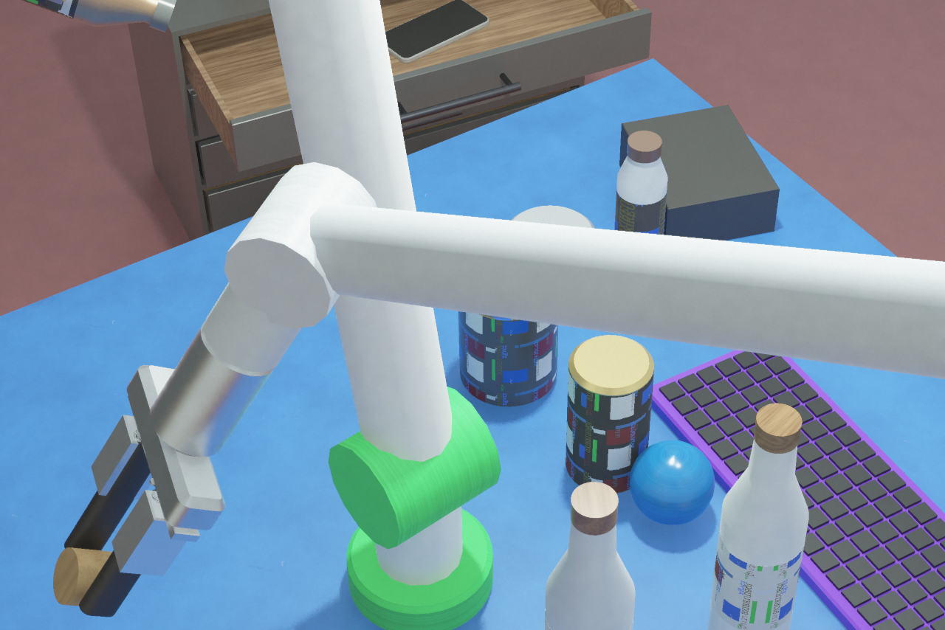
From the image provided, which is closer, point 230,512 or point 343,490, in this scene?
point 343,490

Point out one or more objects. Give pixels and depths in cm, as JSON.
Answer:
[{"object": "bottle", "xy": [641, 186], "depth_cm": 155.8}]

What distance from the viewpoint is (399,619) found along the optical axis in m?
1.314

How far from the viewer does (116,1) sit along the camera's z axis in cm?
137.4

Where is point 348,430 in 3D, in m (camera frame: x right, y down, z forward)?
(-0.104, 0.097, 1.485)

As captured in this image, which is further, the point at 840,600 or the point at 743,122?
the point at 743,122

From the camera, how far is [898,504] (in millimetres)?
1394

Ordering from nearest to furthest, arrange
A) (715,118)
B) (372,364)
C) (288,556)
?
(372,364) < (288,556) < (715,118)

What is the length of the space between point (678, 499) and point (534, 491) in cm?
12.9

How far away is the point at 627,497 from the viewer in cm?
142.6

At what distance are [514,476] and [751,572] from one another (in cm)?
26.8

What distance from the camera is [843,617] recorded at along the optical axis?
4.344ft

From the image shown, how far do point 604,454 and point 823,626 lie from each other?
21.2 centimetres

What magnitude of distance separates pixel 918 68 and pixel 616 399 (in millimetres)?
1733

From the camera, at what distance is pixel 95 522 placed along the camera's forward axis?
3.346 feet

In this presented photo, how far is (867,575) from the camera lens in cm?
134.6

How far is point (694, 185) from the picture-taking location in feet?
5.347

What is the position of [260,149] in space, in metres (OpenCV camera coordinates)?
(-0.259, -0.202, 2.167)
